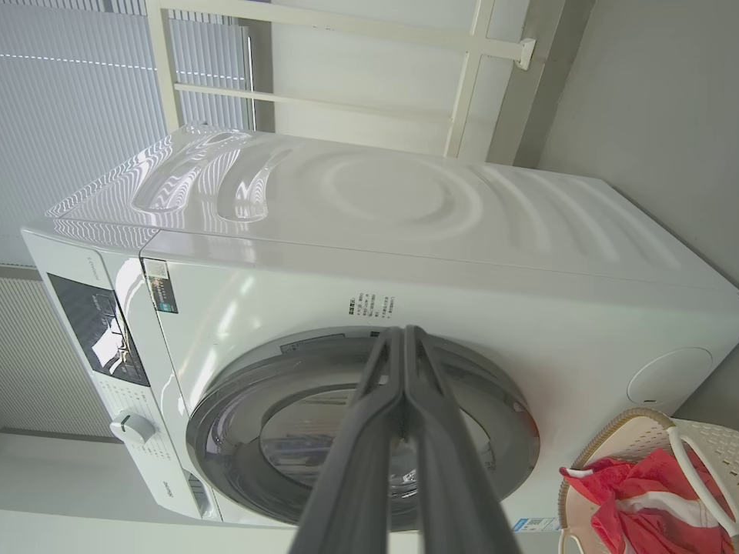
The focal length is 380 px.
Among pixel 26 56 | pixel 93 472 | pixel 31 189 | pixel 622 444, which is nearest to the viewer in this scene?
pixel 622 444

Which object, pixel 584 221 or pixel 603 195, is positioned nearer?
pixel 584 221

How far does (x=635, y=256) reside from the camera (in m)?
0.503

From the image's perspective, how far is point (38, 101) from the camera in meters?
1.392

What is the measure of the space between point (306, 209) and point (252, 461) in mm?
379

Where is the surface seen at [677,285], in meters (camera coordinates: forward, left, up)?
(0.445, -0.385, -0.010)

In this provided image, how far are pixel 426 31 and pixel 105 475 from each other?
2797 mm

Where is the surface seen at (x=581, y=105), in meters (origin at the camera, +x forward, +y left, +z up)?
(0.963, -0.543, 0.442)

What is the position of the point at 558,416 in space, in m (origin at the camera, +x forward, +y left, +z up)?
(0.509, -0.270, -0.200)

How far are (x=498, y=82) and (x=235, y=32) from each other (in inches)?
33.62

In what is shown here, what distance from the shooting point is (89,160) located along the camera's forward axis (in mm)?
1503

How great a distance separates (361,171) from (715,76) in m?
0.586

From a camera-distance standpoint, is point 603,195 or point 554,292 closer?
point 554,292

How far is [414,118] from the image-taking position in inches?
51.85

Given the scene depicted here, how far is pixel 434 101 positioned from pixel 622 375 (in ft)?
3.648

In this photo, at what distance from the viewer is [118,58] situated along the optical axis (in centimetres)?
132.2

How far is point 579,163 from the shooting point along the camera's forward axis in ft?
3.082

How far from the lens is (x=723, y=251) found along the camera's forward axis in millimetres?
511

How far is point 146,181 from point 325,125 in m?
0.926

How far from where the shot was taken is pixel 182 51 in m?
1.280

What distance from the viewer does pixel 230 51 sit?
1.273m

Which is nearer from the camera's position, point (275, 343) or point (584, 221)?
point (275, 343)

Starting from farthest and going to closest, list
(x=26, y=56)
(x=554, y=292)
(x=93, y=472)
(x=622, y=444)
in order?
(x=93, y=472)
(x=26, y=56)
(x=622, y=444)
(x=554, y=292)
